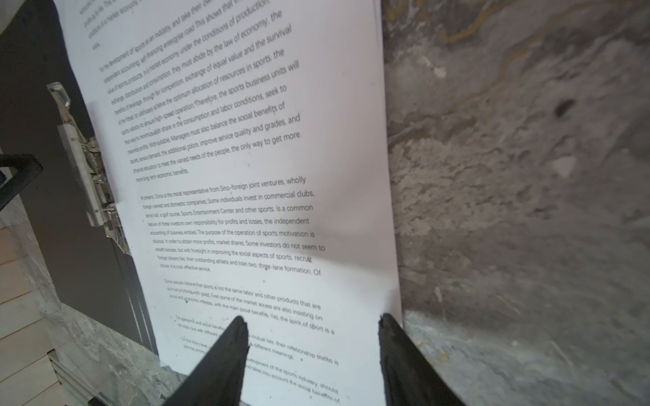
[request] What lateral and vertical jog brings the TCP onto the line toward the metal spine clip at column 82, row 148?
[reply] Left 17.7cm, up 4.0cm
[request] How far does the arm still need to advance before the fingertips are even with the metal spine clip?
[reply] 11.7cm
